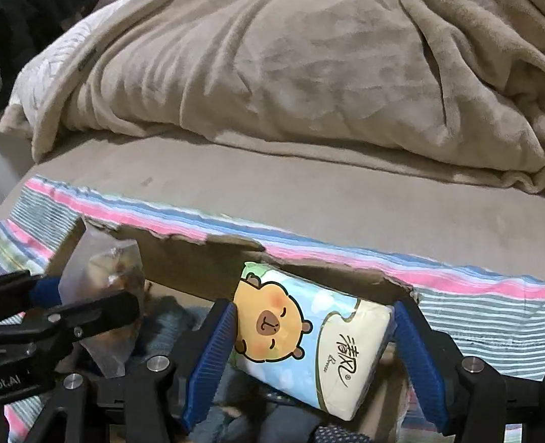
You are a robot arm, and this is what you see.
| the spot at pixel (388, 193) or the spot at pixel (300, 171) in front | the spot at pixel (388, 193) |
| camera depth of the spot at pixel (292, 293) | 11.5 centimetres |
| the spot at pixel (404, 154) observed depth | 30.5 centimetres |
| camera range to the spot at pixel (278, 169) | 35.0 centimetres |
